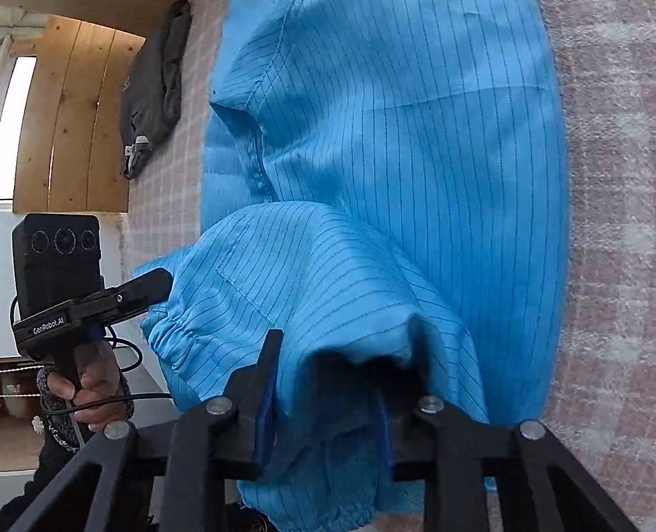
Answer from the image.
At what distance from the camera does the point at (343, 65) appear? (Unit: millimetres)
About 140 millimetres
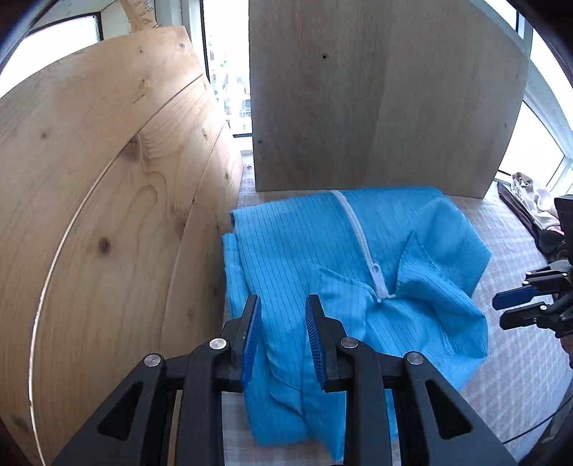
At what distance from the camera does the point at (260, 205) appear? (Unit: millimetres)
About 248 millimetres
